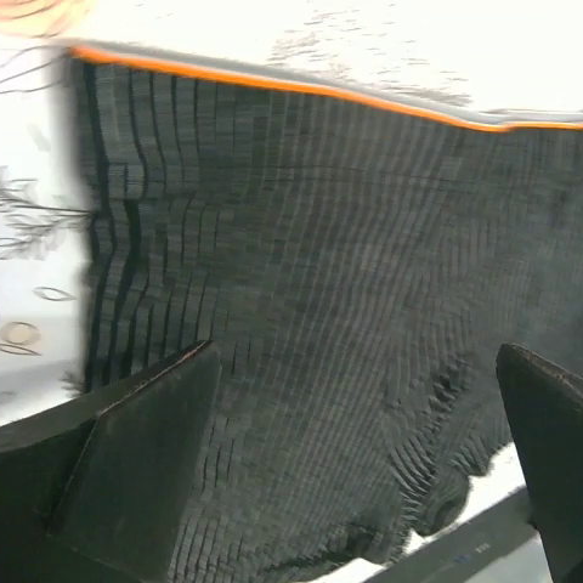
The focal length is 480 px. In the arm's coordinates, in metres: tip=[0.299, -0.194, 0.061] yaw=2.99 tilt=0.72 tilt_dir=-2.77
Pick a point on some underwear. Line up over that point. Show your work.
Underwear: pixel (356, 242)
Where the gripper would land: (297, 302)
Gap right in the image ~ 0.026 m
Gap up in the image ~ 0.018 m
Image right, in the arm's axes = (cos(yaw), sin(yaw)) = (cos(2.99), sin(2.99)) = (-0.989, 0.151)
Image up, in the arm's axes = (-sin(yaw), cos(yaw)) = (-0.151, -0.989)
Move = gap right * image right + gap up * image up = 0.026 * (-0.989, 0.151) + 0.018 * (-0.151, -0.989) = (-0.028, -0.014) m
New position = tip + move = (0.299, -0.194) + (-0.028, -0.014) = (0.271, -0.208) m
Distance to move = sqrt((-0.028)**2 + (-0.014)**2) = 0.031 m
Lined up before the move (within 0.02 m)? 0.031 >= 0.02, so no
